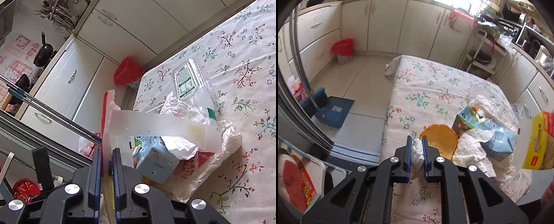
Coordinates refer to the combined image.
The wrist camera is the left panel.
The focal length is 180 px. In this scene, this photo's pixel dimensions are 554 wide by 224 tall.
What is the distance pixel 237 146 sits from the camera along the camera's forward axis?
0.20 metres

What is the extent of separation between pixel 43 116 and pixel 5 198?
88.2 cm

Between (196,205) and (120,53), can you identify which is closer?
(196,205)

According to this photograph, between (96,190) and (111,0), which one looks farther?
(111,0)

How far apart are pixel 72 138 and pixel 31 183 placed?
0.77 metres

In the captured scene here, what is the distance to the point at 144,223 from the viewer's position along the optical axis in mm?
65

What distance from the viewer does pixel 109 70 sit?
1612 millimetres

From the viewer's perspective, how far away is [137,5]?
114.8 centimetres

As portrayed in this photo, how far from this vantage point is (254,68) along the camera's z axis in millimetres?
242

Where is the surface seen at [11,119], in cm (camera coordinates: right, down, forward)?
(-48.6, 3.2, 57.7)

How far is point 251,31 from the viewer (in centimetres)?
27.2

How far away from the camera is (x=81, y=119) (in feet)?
4.33

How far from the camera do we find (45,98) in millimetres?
1181

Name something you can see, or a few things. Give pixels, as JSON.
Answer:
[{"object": "translucent plastic bag", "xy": [166, 124]}]

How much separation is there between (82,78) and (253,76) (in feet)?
4.48

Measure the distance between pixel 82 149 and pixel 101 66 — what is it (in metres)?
0.79

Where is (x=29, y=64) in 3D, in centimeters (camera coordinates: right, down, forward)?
(-114.9, -52.8, 165.2)
